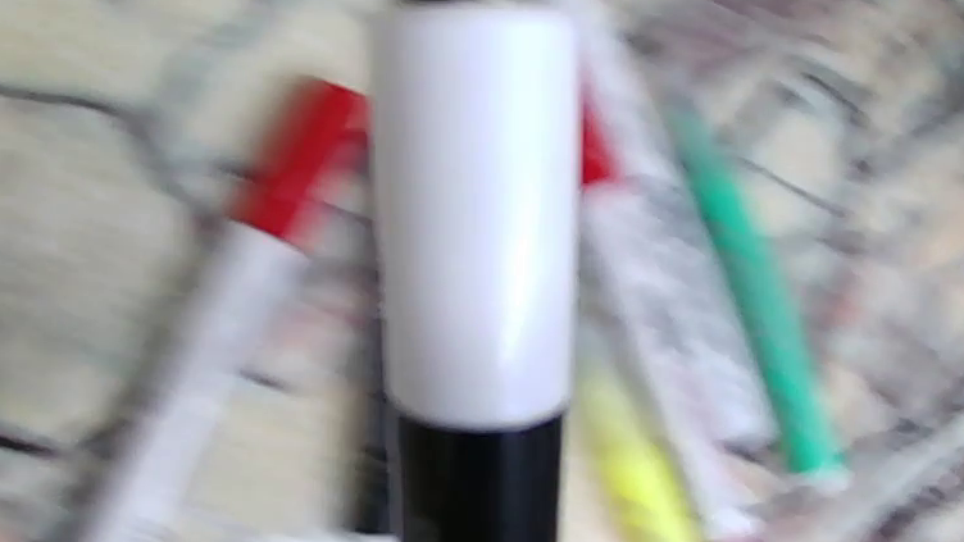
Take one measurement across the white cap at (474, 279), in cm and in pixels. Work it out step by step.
Physical size ≈ 3.1 cm
Edge pixels: (474, 4), (474, 429)
Size in the image = 429 − 4 = 425 px
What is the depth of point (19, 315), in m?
0.172
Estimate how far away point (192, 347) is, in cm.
17.6
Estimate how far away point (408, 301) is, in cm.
6.2
